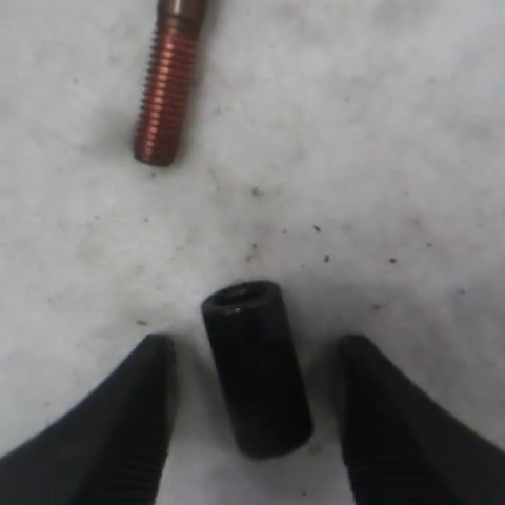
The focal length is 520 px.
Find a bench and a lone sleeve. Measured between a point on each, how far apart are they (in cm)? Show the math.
Bench: at (448, 157), depth ~ 11.6 cm
Lone sleeve: at (256, 369), depth ~ 10.9 cm
Gap in the image plane ~ 6.3 cm
Depth gap = 11.6 - 10.9 = 0.7 cm
Total distance = sqrt(gap in the image plane**2 + depth gap**2) = sqrt(6.3**2 + 0.7**2) = 6.3 cm
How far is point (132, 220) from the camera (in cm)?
11.7
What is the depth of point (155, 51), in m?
0.104
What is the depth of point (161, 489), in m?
0.130
